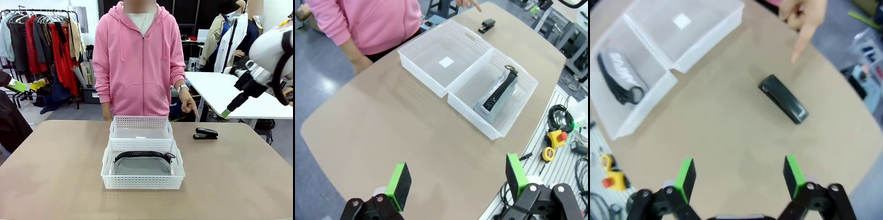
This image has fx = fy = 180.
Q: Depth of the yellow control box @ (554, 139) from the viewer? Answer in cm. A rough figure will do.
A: 66 centimeters
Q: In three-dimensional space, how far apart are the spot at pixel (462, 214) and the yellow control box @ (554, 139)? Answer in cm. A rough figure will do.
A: 53 centimeters
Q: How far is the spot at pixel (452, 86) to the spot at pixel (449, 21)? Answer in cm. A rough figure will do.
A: 32 centimeters
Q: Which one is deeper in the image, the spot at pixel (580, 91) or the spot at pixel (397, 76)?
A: the spot at pixel (580, 91)
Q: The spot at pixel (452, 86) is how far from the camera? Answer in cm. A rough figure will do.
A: 52 centimeters
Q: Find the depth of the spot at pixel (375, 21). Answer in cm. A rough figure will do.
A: 58 centimeters
